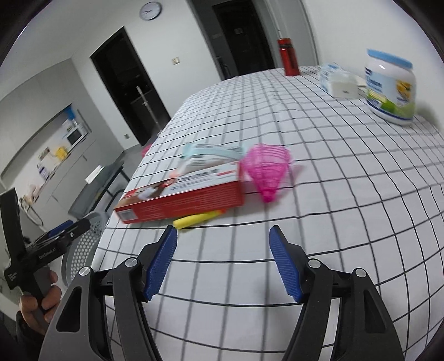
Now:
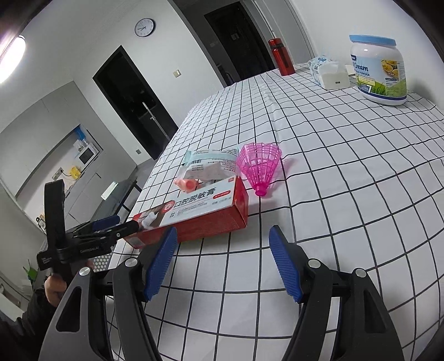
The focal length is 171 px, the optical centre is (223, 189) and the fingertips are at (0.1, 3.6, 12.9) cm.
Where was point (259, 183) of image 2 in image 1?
[266, 188]
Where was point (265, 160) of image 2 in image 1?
[272, 163]
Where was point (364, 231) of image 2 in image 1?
[370, 249]
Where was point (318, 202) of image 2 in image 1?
[327, 215]
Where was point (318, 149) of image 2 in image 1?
[327, 158]
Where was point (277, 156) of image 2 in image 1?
[284, 161]
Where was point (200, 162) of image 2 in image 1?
[201, 157]
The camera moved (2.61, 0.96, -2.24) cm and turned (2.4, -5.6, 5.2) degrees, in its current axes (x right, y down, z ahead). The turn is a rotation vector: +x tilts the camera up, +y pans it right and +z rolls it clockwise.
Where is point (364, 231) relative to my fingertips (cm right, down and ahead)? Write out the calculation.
Same point in image 1: (370, 249)
Lens distortion: too large to triangulate
Depth by eye ≈ 12.2 cm
Right of the camera ≈ 14.0 cm
Down from the camera ≈ 4.1 cm
Offset = (right, down, depth) − fingertips = (14.0, 4.1, 12.2) − (0.1, 3.6, 12.9) = (13.9, 0.5, -0.7) cm
Is that point where the fingertips would close? no
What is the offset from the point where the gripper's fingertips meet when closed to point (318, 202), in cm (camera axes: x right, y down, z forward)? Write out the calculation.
Same point in image 1: (327, 215)
Lens distortion: too large to triangulate
Depth by eye ≈ 17.4 cm
Right of the camera ≈ 10.9 cm
Down from the camera ≈ 1.4 cm
Offset = (right, down, depth) − fingertips = (10.9, 1.4, 17.4) − (0.1, 3.6, 12.9) = (10.8, -2.2, 4.5) cm
Is that point where the fingertips would close? no
